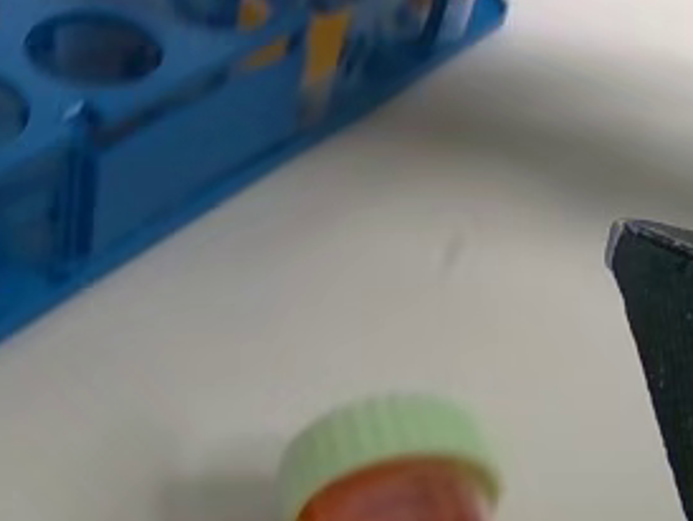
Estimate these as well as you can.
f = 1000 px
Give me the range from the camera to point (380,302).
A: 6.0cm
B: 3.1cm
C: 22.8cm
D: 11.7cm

C

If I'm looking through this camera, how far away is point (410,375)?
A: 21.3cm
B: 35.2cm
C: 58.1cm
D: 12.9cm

A

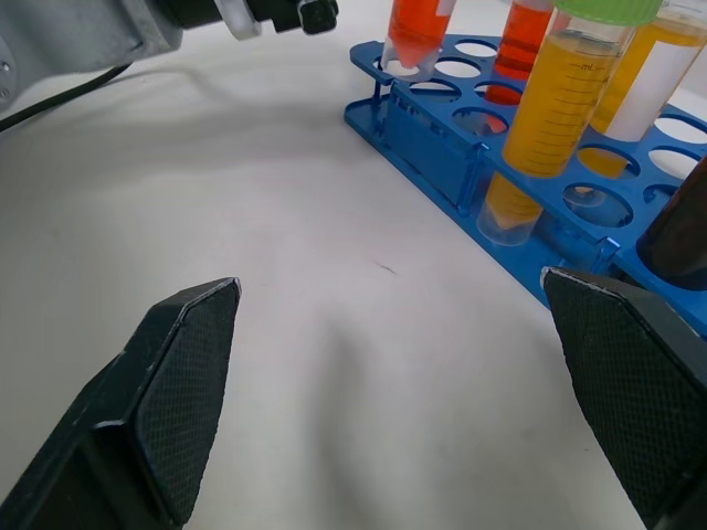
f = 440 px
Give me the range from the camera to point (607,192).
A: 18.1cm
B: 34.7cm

A

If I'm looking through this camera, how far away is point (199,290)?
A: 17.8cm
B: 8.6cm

B

